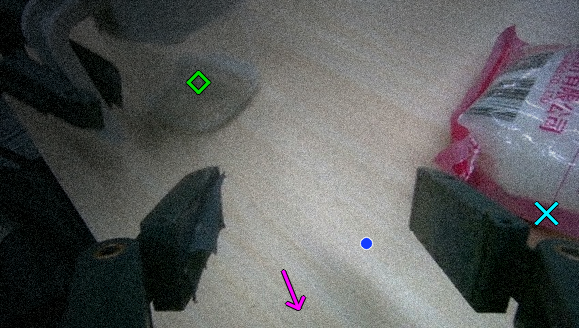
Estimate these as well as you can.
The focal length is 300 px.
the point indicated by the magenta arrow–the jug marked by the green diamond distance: 179 mm
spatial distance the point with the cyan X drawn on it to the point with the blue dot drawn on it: 79 mm
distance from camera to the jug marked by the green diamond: 233 mm
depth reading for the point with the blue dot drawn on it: 152 mm
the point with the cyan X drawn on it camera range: 129 mm
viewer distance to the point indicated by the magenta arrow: 138 mm
